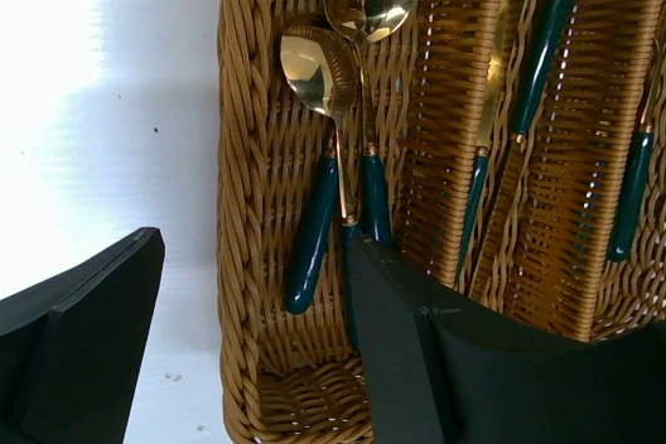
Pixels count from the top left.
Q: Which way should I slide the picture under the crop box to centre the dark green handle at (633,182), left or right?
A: left
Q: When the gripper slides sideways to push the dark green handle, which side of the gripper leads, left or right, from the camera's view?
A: right
